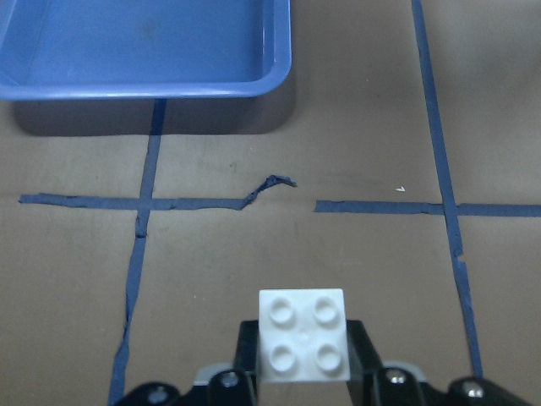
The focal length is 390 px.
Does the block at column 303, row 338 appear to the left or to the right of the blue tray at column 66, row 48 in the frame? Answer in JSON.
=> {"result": "right"}
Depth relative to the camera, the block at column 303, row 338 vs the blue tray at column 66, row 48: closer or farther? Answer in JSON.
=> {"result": "closer"}
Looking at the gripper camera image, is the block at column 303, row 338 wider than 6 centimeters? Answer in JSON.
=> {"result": false}
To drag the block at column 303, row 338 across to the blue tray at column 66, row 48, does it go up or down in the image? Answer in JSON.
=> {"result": "up"}
